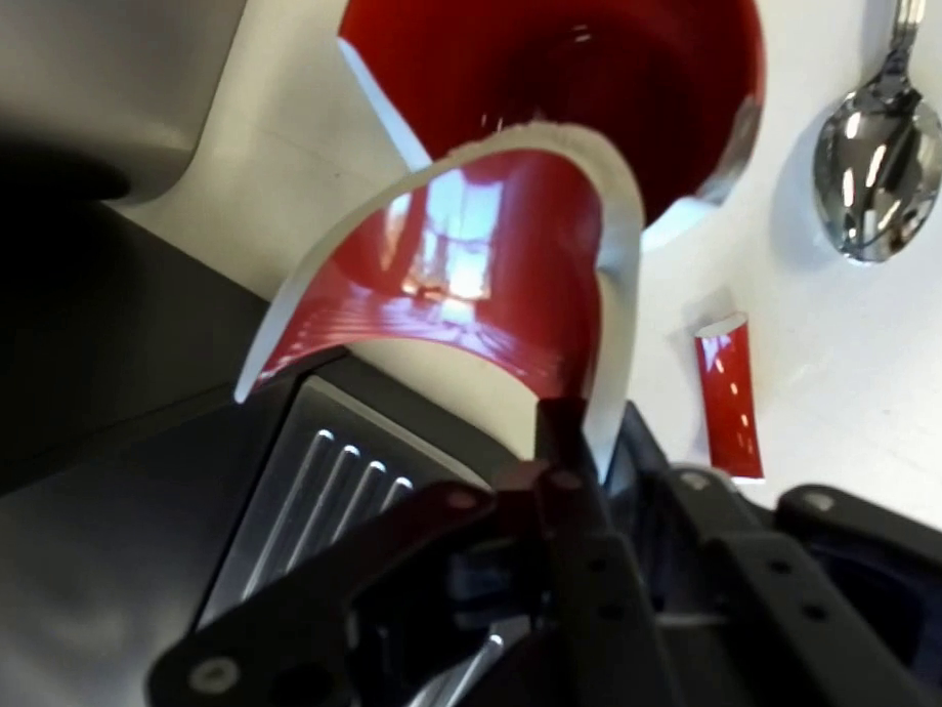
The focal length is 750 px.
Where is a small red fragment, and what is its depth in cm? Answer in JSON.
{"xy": [729, 406], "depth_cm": 25.3}
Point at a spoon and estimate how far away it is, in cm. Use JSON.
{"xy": [879, 174], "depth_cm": 21.6}
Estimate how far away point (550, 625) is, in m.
0.088
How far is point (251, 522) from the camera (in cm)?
28.5
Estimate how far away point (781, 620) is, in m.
0.087
